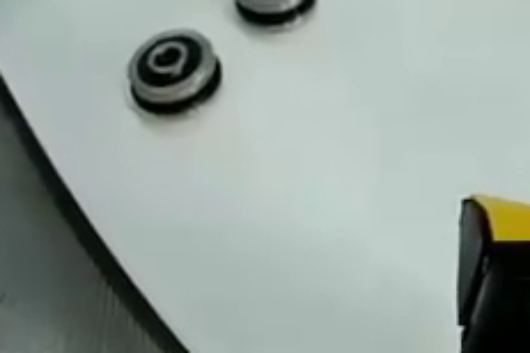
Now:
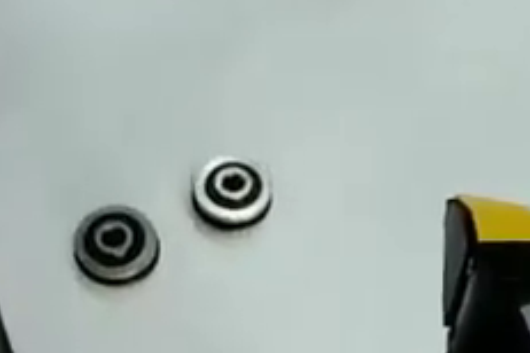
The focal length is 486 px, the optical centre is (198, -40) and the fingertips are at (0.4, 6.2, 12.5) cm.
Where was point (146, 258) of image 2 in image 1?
[205, 71]
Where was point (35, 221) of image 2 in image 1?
[81, 84]
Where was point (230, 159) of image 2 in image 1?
out of view
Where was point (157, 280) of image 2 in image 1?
[219, 95]
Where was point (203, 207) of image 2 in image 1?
[248, 7]
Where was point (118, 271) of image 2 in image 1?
[178, 90]
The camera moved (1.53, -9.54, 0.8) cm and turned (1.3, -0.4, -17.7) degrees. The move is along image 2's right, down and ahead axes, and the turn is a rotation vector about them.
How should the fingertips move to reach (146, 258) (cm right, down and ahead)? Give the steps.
Match in image 1: (205, 71)
Lens distortion: too large to triangulate
Depth by eye ≈ 20.5 cm
Right of the camera ≈ -2.5 cm
Down from the camera ≈ 14.6 cm
Offset = (right, down, depth) - fingertips = (-2.5, 14.6, 20.5) - (0.4, 6.2, 12.5) = (-2.9, 8.4, 8.0) cm
Between the fingers? no
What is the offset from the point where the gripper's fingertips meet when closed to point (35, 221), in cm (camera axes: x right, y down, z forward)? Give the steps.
Match in image 1: (81, 84)
Lens distortion: too large to triangulate
Depth by eye ≈ 23.4 cm
Right of the camera ≈ -9.1 cm
Down from the camera ≈ 14.7 cm
Offset = (right, down, depth) - fingertips = (-9.1, 14.7, 23.4) - (0.4, 6.2, 12.5) = (-9.5, 8.5, 10.9) cm
Between the fingers? no
